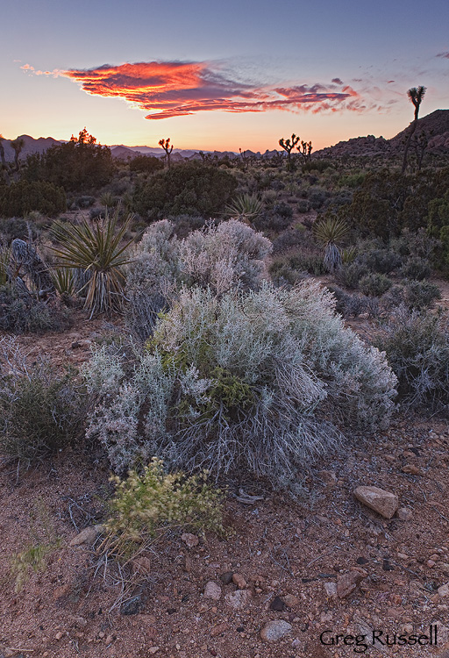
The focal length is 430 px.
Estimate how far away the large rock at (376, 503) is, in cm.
282.2
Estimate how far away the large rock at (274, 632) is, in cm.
204.3
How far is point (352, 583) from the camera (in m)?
2.289
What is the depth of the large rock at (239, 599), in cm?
222.3
